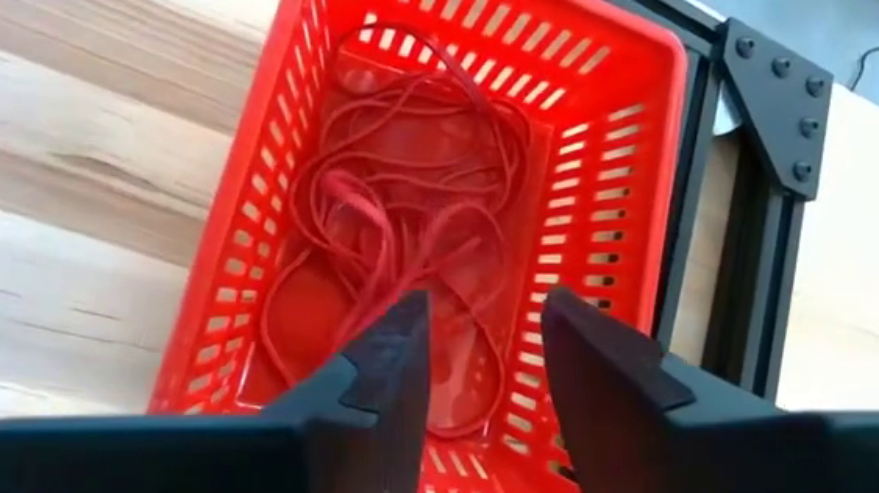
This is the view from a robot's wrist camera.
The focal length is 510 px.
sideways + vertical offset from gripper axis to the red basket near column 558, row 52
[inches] right: 1.0 in; up: 1.9 in
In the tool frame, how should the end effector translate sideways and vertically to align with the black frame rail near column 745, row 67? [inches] right: 4.5 in; up: 1.6 in
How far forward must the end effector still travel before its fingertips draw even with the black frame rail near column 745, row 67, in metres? about 0.123 m
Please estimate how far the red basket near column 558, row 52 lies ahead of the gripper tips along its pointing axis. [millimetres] about 77 mm
